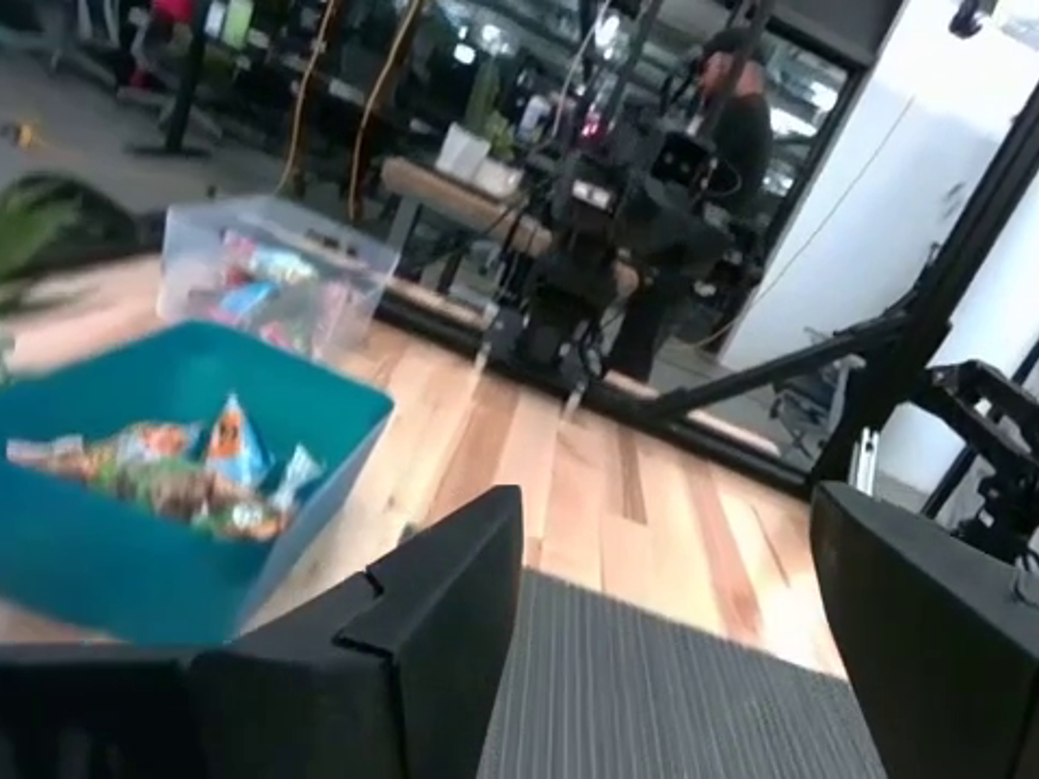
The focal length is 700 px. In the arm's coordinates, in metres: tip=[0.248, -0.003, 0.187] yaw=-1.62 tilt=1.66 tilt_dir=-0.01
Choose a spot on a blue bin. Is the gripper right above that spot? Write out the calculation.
Blue bin: pixel (53, 544)
Where the gripper would land: below the image
Offset right in the image: about -0.168 m
Offset up in the image: about 0.132 m
Image right, in the arm's axes = (cos(yaw), sin(yaw)) = (cos(-1.62), sin(-1.62)) = (-0.049, -0.999)
Image up, in the arm's axes = (-sin(yaw), cos(yaw)) = (0.999, -0.049)
Move = offset right * image right + offset up * image up = -0.168 * (-0.049, -0.999) + 0.132 * (0.999, -0.049) = (0.140, 0.161) m
Goal = tip + move = (0.248, -0.003) + (0.140, 0.161) = (0.388, 0.158) m
Distance to move = sqrt(0.140^2 + 0.161^2) = 0.213 m
Lined up (within 0.02 m)? 0.213 >= 0.02, so no
